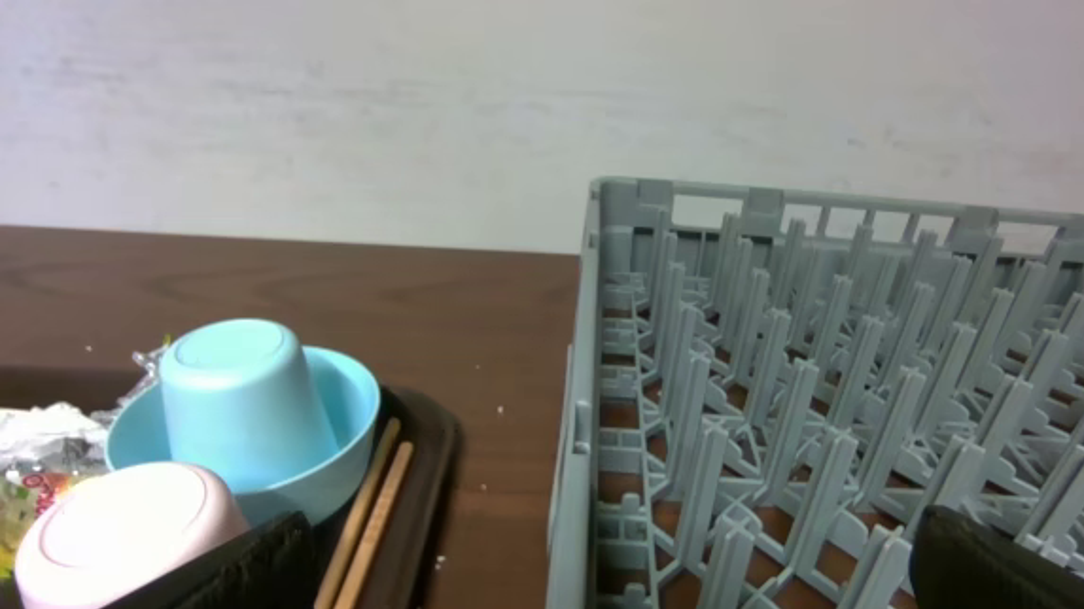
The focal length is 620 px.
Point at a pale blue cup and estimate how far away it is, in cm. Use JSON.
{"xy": [250, 432], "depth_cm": 26.2}
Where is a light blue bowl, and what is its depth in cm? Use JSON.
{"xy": [313, 492], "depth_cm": 27.1}
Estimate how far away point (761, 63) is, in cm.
53.5
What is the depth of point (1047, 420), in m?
0.397
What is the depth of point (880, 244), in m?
0.458
